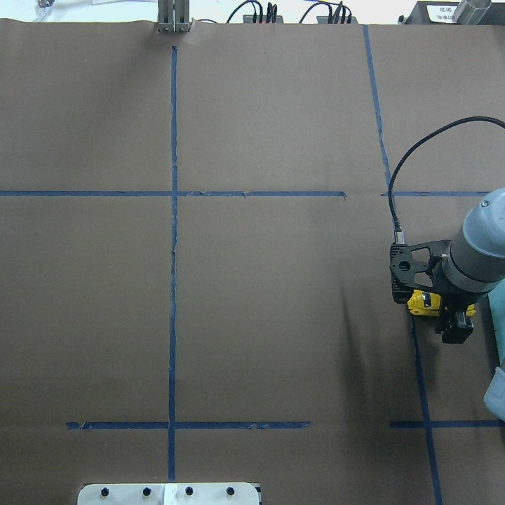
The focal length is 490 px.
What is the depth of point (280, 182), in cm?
90.7
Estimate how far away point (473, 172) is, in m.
0.92
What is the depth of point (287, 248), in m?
0.86
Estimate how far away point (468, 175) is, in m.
0.91
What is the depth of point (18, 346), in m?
0.80
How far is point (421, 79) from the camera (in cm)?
99.0
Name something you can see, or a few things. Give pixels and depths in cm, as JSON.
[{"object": "metal cylinder weight", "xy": [466, 12], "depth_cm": 108.0}, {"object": "aluminium frame post", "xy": [174, 15], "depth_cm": 99.1}]
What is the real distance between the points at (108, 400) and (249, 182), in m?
0.45
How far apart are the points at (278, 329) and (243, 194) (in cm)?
25.2
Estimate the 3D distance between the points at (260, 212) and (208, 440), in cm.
40.0
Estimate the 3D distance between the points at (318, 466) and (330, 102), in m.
0.67
